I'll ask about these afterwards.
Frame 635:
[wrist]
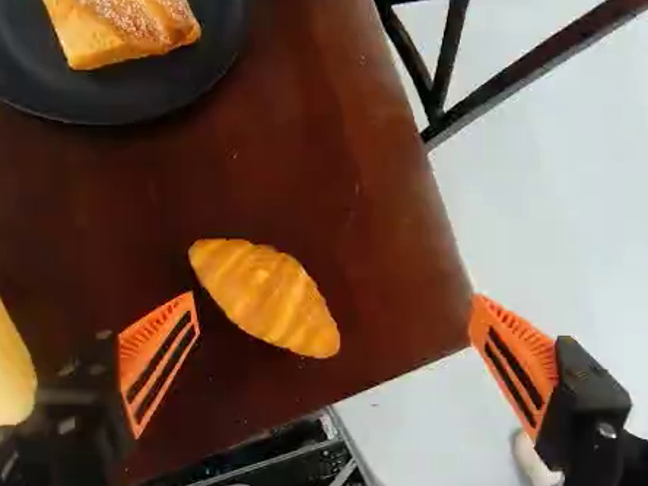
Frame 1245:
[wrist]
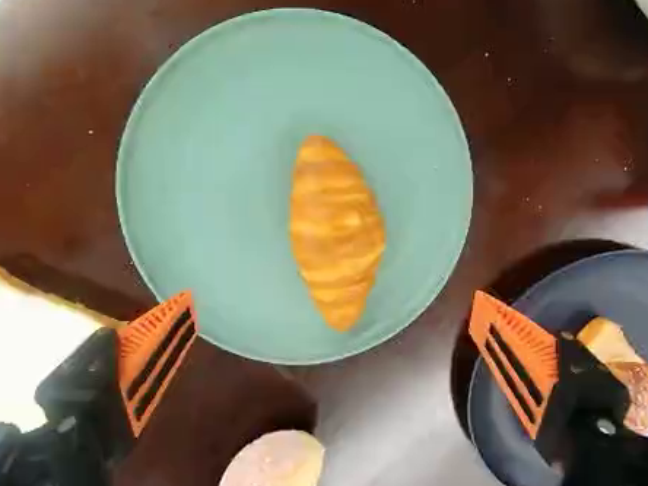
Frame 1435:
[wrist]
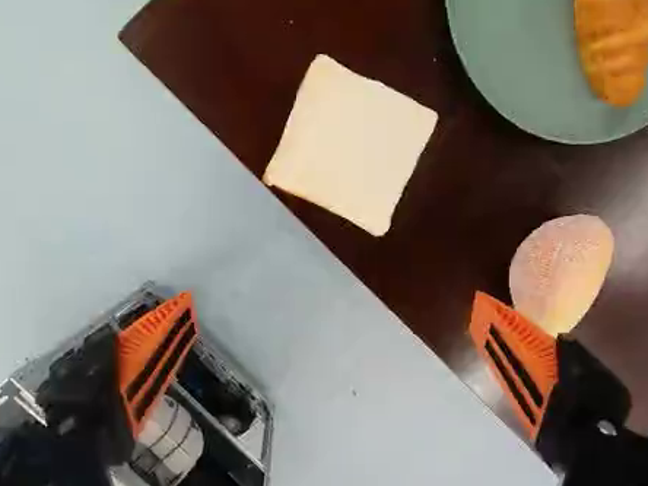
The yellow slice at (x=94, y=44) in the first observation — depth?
28.2 centimetres
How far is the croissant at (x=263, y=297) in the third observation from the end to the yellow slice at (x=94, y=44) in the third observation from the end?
25.0 centimetres
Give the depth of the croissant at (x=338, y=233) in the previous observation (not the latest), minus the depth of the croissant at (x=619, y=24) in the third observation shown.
-3.8 centimetres
